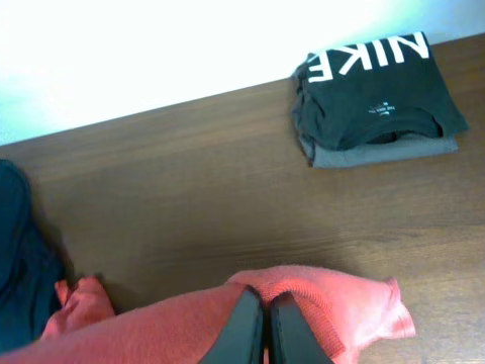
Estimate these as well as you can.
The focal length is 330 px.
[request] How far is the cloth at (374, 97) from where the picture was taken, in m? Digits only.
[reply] 0.598
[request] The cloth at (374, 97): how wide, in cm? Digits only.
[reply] 28.0
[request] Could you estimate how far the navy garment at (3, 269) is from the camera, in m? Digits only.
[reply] 0.639
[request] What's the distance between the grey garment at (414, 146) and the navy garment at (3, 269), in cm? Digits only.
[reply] 81.8
